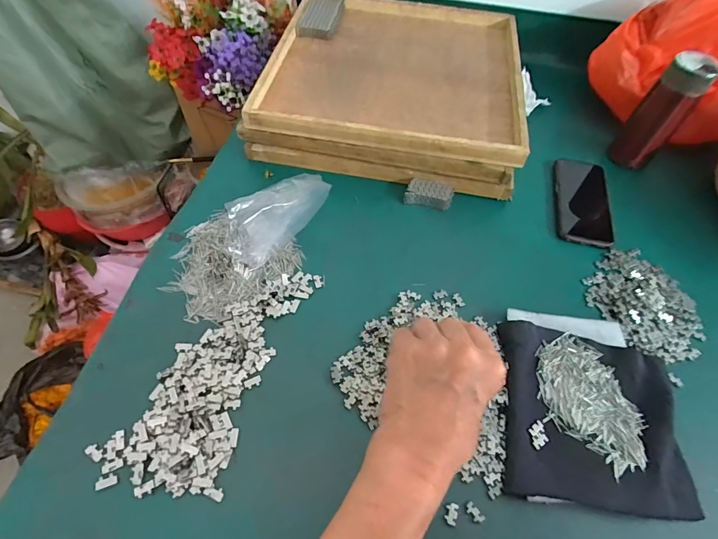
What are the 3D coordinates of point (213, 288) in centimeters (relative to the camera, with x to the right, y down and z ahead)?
(-17.3, 2.3, 48.0)

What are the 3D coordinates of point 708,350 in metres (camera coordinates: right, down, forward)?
(0.404, 0.093, 0.465)

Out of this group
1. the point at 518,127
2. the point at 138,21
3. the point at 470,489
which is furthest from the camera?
the point at 138,21

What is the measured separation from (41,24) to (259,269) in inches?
29.56

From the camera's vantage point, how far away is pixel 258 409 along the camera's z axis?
413mm

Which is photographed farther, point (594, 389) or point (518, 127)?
point (518, 127)

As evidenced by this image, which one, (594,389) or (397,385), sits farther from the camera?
(594,389)

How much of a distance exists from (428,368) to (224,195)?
43.0cm

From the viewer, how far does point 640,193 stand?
0.626 metres

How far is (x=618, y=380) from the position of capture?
423mm

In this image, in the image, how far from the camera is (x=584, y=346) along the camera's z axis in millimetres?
451

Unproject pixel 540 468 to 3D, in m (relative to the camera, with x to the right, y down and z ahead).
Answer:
(0.173, 0.189, 0.383)

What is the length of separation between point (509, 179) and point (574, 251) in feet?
0.431

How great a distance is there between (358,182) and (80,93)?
70.8 centimetres

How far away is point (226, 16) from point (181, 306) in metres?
0.546

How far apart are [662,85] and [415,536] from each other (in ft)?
2.151

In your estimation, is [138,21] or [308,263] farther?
[138,21]

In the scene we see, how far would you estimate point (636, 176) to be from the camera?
0.633 metres

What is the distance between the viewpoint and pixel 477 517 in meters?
0.369

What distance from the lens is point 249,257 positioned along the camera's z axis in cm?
49.4

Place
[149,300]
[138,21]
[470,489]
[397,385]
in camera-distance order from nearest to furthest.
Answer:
[397,385] < [470,489] < [149,300] < [138,21]

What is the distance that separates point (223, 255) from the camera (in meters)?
0.497

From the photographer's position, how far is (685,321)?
0.485 metres
